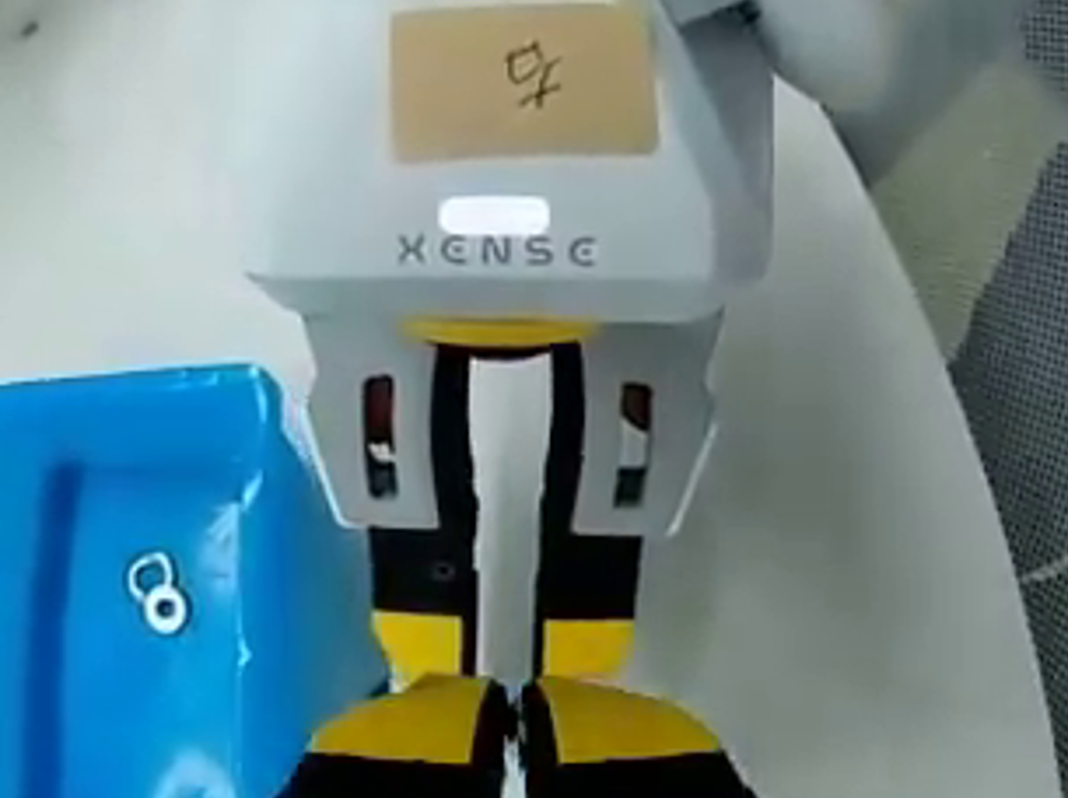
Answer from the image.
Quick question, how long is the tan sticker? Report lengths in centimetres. 2.5 cm or so.
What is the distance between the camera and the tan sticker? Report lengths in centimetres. 6.8 cm, roughly.
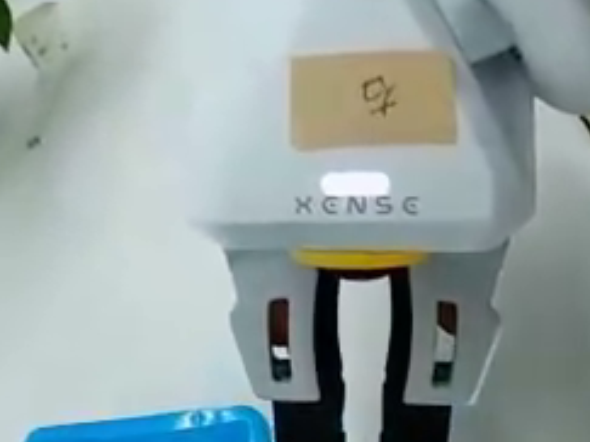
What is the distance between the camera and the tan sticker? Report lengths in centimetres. 7.5 cm, roughly.
